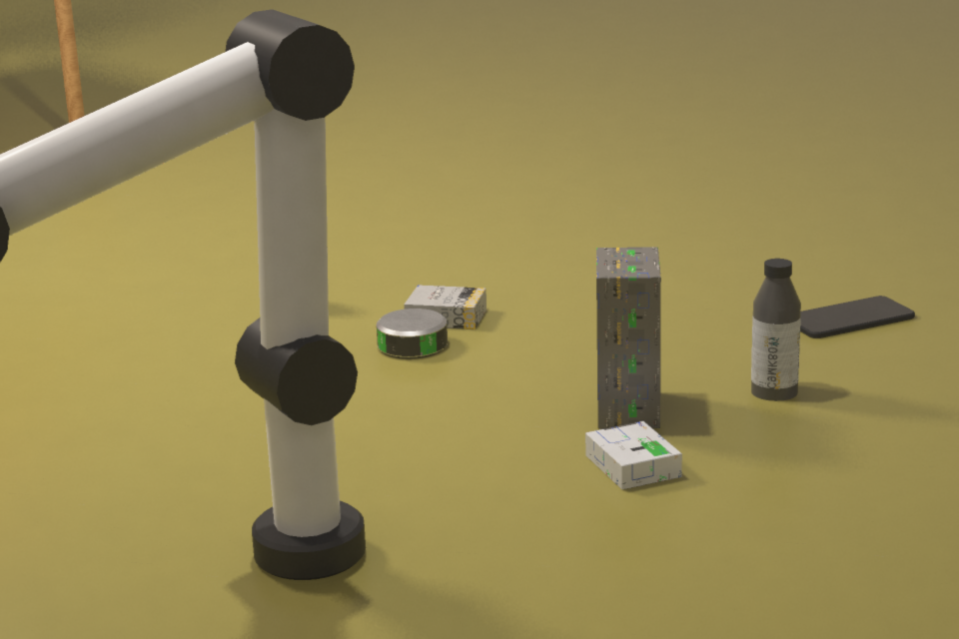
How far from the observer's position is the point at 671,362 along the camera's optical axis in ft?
6.664

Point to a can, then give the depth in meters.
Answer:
[412,333], 2.055 meters

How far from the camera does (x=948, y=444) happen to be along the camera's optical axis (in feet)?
5.913

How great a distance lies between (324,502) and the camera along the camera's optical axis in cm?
158.4

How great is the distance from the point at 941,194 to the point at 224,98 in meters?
1.487

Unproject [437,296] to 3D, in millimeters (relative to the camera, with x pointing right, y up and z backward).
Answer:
(-53, 29, -2180)

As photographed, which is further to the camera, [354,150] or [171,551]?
[354,150]

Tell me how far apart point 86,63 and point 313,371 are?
7.568 feet

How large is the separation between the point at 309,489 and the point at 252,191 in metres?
1.236

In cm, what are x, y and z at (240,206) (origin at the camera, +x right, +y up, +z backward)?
(-36.7, 17.4, -266.6)

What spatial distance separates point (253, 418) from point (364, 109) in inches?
54.07

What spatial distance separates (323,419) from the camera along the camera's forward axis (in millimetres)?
1541

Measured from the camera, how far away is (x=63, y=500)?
175.1 cm

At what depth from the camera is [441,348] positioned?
2080mm

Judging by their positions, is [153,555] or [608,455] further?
[608,455]

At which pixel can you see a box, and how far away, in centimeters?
(633, 455), 174.1 centimeters

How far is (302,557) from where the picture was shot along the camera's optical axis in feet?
5.155

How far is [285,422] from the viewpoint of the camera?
1.549 metres

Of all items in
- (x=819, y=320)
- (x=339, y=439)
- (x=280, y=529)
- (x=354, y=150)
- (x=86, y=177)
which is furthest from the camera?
(x=354, y=150)
